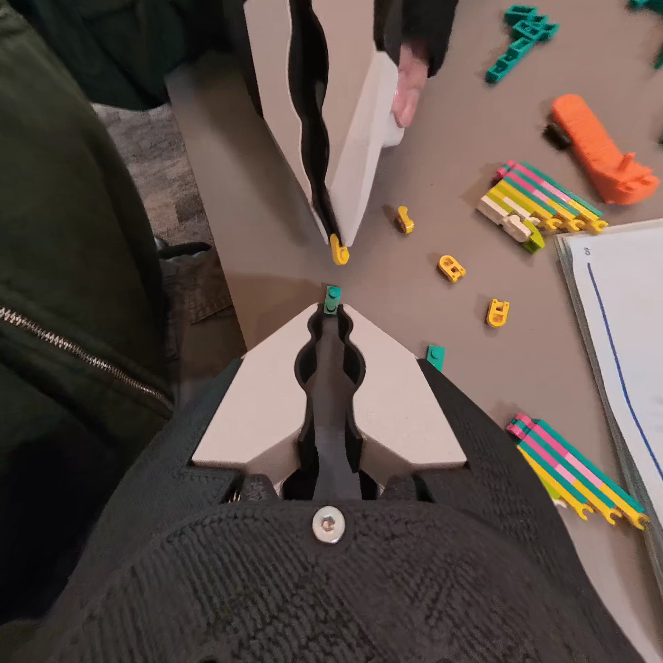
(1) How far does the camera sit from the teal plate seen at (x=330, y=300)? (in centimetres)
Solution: Roughly 15.3 cm.
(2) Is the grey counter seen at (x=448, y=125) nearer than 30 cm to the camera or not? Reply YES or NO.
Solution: YES
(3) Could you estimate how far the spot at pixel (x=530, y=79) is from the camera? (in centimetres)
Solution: 16.8 cm.
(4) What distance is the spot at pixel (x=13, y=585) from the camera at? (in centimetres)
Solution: Roughly 15.1 cm.
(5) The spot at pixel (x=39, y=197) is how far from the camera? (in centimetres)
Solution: The spot at pixel (x=39, y=197) sits about 14.9 cm away.
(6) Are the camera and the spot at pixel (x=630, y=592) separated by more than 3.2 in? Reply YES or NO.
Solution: YES
